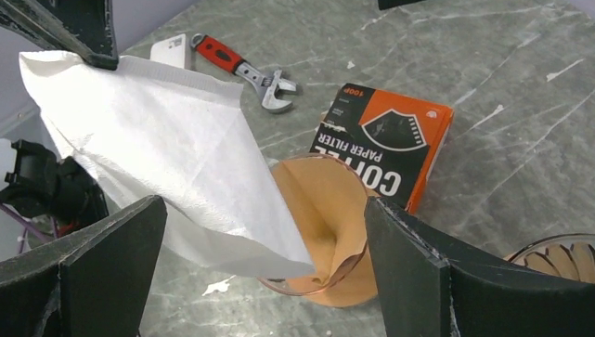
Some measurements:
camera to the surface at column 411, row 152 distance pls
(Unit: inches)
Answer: about 17.7 inches
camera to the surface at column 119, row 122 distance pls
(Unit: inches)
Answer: about 5.8 inches
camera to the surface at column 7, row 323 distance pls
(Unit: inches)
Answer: about 2.5 inches
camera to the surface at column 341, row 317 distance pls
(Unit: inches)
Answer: about 18.1 inches
